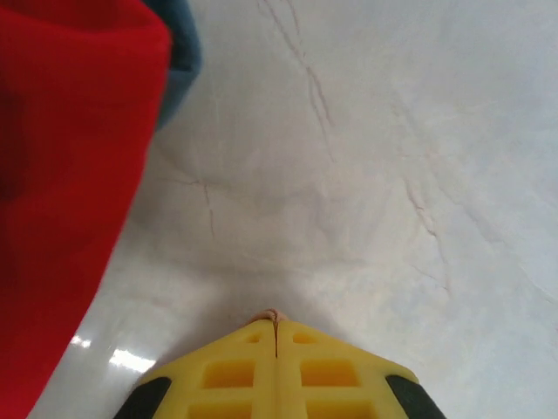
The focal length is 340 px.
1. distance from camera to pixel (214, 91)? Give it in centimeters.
approximately 8.7 centimeters
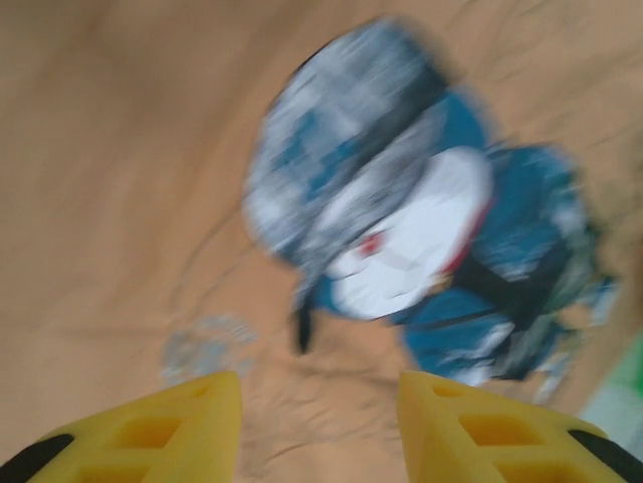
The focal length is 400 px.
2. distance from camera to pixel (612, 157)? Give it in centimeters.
approximately 30.9 centimeters
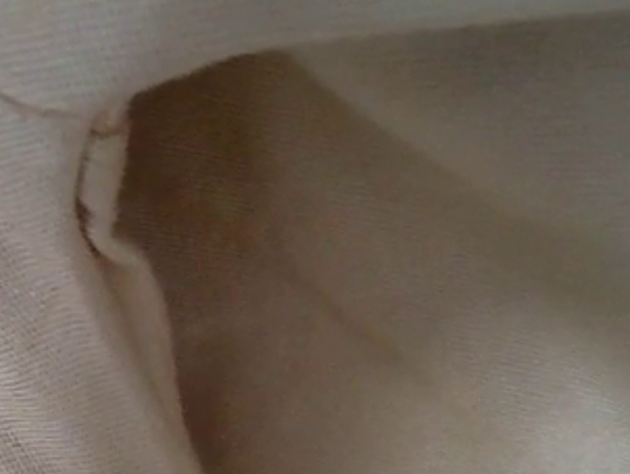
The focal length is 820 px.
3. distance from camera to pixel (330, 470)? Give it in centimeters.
approximately 9.7 centimeters
